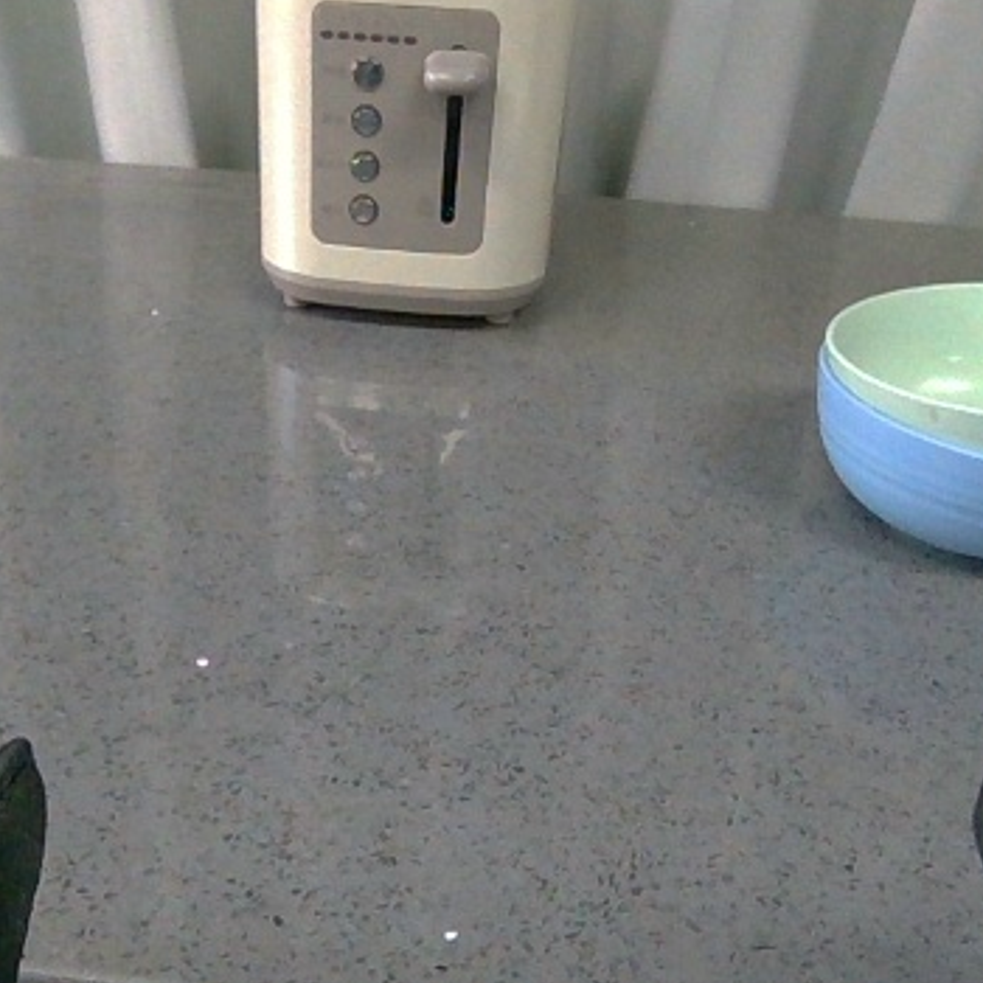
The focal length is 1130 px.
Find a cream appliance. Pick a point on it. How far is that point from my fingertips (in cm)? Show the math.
Where the fingertips would meet: at (493, 784), depth ~ 10.2 cm
Cream appliance: at (411, 18), depth ~ 49.0 cm
Ahead = object depth - fingertip depth = 49.0 - 10.2 = 38.8 cm
Right of the fingertips ~ -0.2 cm
Down from the fingertips ~ -25.4 cm
Straight-line distance = sqrt(ahead**2 + right**2 + down**2) = sqrt(38.8**2 + (-0.2)**2 + (-25.4)**2) = 46.4 cm
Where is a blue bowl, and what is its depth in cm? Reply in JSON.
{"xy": [961, 501], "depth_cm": 37.1}
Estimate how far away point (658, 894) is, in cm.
27.4
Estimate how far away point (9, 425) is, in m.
0.473
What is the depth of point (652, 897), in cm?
27.4
